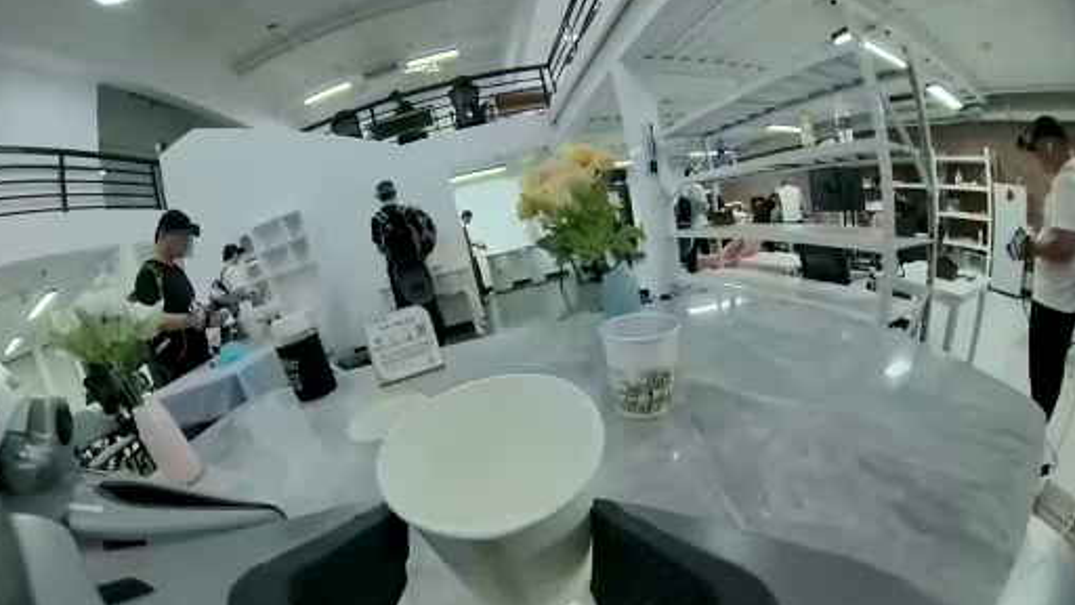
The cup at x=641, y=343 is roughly 6.0 cm across.
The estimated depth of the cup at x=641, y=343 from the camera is 25.3 cm.
